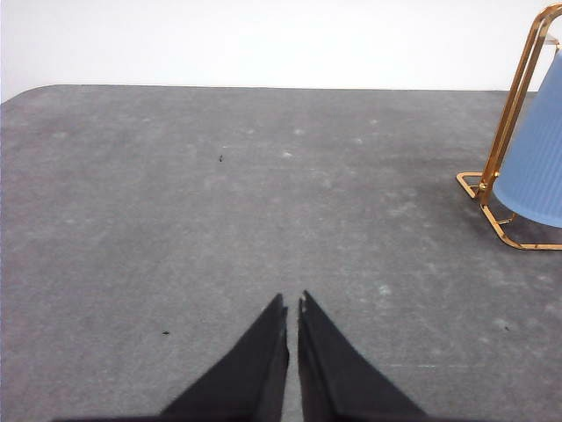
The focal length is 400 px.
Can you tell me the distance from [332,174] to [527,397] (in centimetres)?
27.1

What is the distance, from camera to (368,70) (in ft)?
2.23

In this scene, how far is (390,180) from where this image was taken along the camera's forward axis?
426 mm

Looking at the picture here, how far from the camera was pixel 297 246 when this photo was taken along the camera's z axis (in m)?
0.33

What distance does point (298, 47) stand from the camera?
0.66m

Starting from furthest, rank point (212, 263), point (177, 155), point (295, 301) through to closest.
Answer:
point (177, 155), point (212, 263), point (295, 301)

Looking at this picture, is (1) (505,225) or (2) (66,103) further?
(2) (66,103)

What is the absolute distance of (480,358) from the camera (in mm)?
242

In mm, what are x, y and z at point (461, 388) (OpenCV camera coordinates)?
(95, 100, 225)

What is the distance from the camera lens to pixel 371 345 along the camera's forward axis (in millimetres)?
247

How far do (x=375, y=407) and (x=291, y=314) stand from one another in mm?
43

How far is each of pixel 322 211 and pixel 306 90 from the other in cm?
38.2

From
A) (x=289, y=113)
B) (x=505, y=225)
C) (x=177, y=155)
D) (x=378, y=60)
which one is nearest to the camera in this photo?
(x=505, y=225)

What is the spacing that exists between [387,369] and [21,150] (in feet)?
1.53

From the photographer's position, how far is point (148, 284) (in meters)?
0.29

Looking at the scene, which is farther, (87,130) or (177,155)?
(87,130)

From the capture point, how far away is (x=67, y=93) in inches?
25.38

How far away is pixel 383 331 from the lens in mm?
257

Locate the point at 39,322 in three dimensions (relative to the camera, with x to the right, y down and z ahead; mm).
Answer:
(-161, 71, 256)

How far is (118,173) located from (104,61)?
338 millimetres

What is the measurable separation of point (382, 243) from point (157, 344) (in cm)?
18.9

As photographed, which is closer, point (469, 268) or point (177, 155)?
point (469, 268)

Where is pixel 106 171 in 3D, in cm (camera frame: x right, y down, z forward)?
(-19.7, -4.1, 42.6)
